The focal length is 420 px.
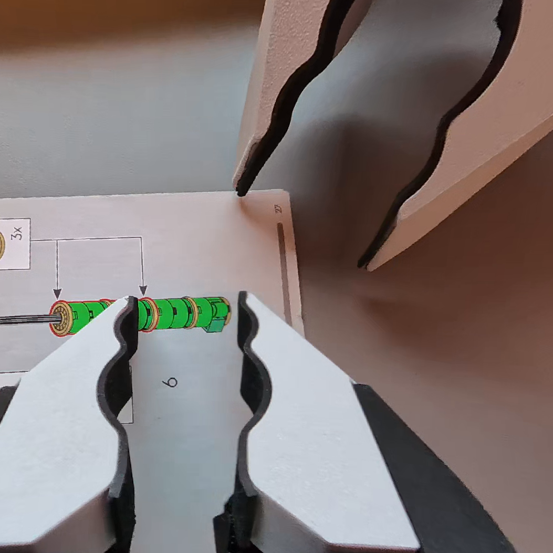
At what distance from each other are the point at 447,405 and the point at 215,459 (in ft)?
0.290

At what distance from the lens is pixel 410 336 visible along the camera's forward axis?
0.173 meters

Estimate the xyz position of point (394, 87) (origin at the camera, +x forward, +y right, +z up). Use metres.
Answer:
(0.211, 0.046, 0.078)

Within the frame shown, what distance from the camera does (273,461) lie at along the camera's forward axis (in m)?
0.073

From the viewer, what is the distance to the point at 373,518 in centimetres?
6.6

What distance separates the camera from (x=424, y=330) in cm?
17.5

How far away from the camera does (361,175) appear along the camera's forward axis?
192mm

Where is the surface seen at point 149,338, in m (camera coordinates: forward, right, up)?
(0.145, -0.046, -0.023)

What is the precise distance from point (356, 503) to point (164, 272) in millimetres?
110

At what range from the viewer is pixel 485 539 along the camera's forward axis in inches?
2.60

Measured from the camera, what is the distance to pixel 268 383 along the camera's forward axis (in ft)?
0.307

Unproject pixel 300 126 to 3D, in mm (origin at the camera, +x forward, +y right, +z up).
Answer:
(192, 7, 60)

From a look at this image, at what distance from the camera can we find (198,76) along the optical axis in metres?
0.188

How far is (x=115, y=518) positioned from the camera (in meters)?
0.063
